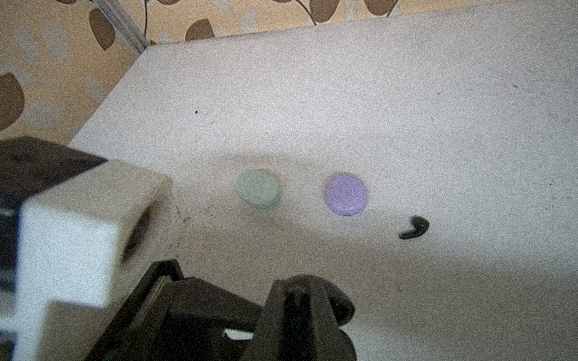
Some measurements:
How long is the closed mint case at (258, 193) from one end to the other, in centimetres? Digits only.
6.2
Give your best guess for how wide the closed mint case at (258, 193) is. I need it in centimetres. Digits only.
4.4
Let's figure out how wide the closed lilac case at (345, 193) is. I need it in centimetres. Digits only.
4.8
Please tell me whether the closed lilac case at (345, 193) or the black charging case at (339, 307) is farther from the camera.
closed lilac case
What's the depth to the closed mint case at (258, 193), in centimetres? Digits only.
24.9
